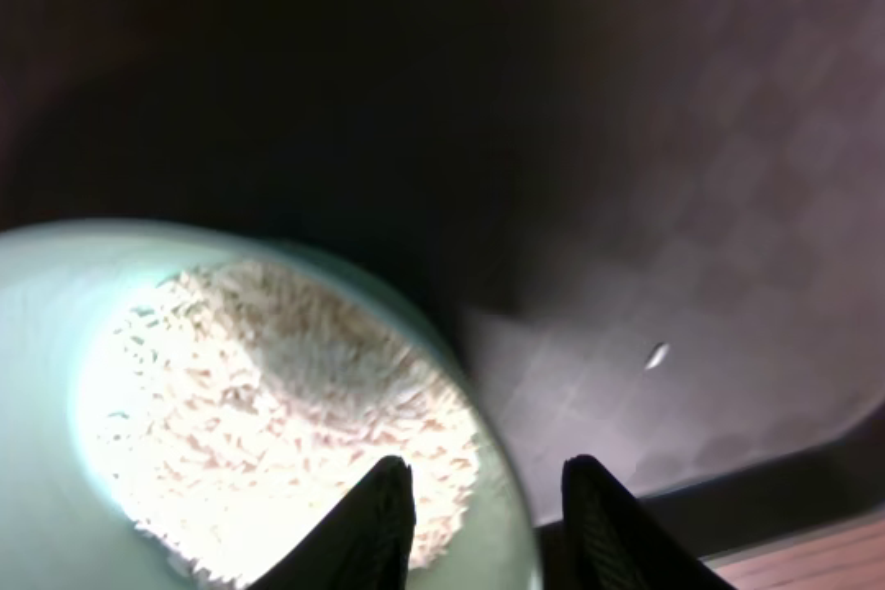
Query: Ignoring left-right and up-down, how far ahead of the fingers along the approach axis is the pale mint-green bowl seen at <46, 538>?
Result: about 1.0cm
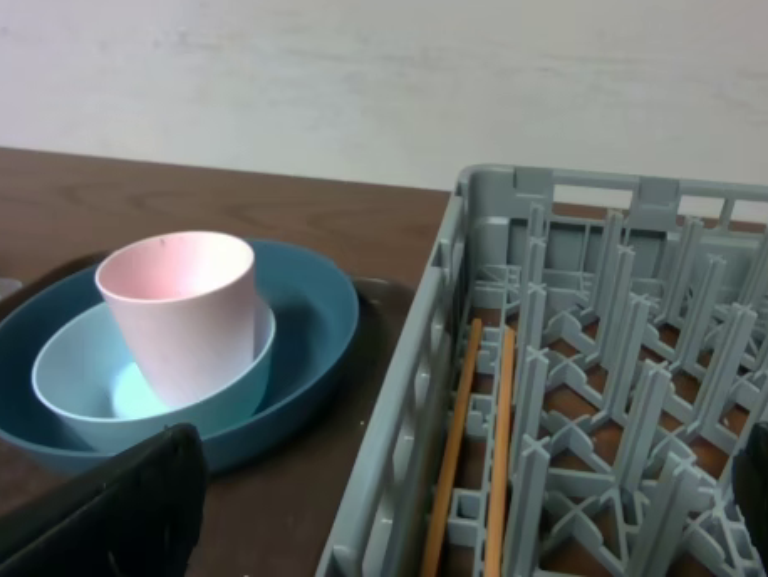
Query: Ignoring left-right and up-down, how far ahead of the fingers along the approach axis is the pink cup seen at <175, 282>?
Result: about 21.1cm
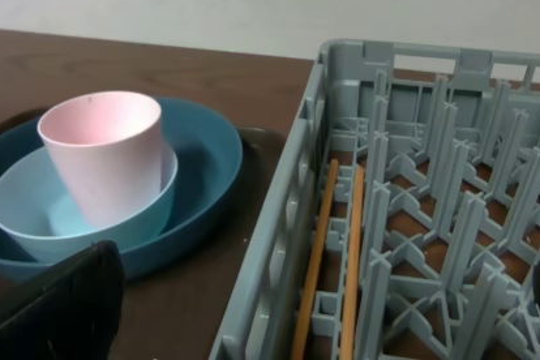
Query: Ignoring left-right and up-down, how far ahead of the fingers along the approach axis is the pink cup seen at <99, 131>?
Result: about 21.0cm
